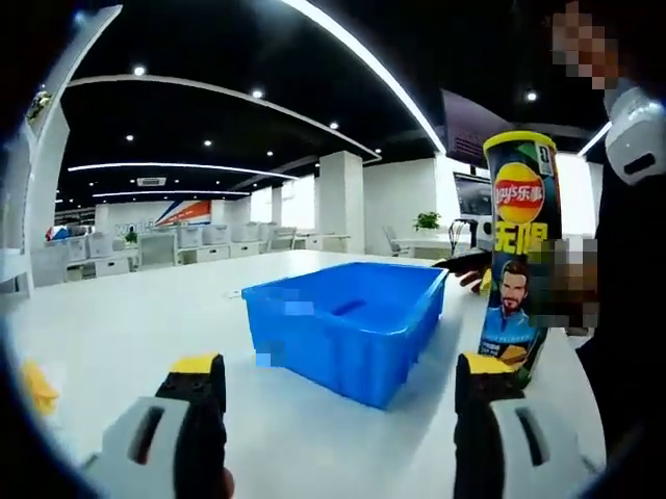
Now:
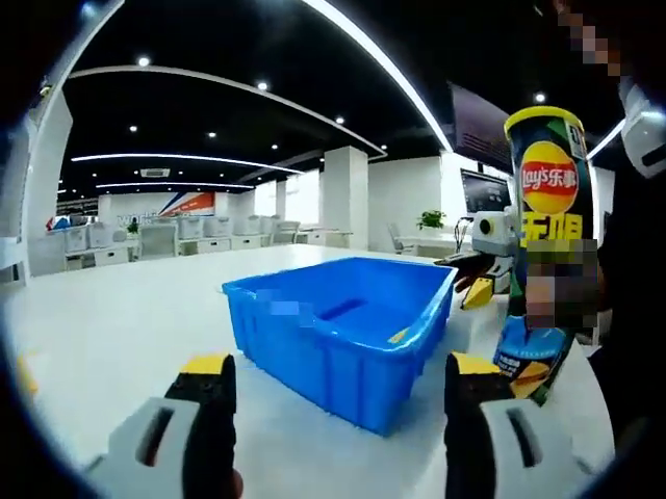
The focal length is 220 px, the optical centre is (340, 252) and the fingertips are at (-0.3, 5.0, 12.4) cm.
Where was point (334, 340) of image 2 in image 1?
[344, 329]
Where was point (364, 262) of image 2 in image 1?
[364, 266]
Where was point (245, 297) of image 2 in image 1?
[261, 301]
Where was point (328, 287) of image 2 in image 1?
[333, 290]
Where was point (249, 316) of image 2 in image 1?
[266, 318]
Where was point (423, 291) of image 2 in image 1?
[417, 290]
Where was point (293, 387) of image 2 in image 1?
[308, 376]
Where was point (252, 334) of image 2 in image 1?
[270, 335]
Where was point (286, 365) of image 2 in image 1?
[301, 358]
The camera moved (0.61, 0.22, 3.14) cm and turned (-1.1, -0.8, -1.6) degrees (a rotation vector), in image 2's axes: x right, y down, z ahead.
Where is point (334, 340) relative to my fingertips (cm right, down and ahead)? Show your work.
Match in image 1: (344, 329)
Lens distortion: small
Without the rotation = (344, 329) rotated by (1.1, 0.8, 1.6) degrees = (345, 324)
Shift in y = 324 - 340 = -16 px
Pixels from centre = 324 - 252 = 72 px
Depth = (focal length * move down - pixels from centre * move ahead) / shift = (220 * 0.22 - 72 * 3.14) / (-16) = (48.4 - 226.08) / (-16) = -177.68 / (-16) = 11.1 cm
Right of the camera ≈ -0.3 cm
Down from the camera ≈ 4.7 cm
Offset = (right, down, depth) - fingertips = (-0.3, 4.7, 11.1) - (-0.3, 5.0, 12.4) = (0.0, -0.3, -1.3) cm
Between the fingers? yes
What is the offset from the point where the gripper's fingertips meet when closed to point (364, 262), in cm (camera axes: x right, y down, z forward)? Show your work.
Match in image 1: (364, 266)
Lens distortion: small
Without the rotation = (364, 266) rotated by (1.1, 0.8, 1.6) degrees = (367, 262)
Shift in x = 367 - 364 = 3 px, too small to triangulate
Depth by eye ≈ 34.0 cm
Right of the camera = (x - centre x) * depth / focal length = (364 - 340) * 34.0 / 220 = 3.7 cm
Down from the camera = (y - centre y) * depth / focal length = (262 - 252) * 34.0 / 220 = 1.5 cm
Offset = (right, down, depth) - fingertips = (3.7, 1.5, 34.0) - (-0.3, 5.0, 12.4) = (4.0, -3.5, 21.6) cm
Between the fingers? no
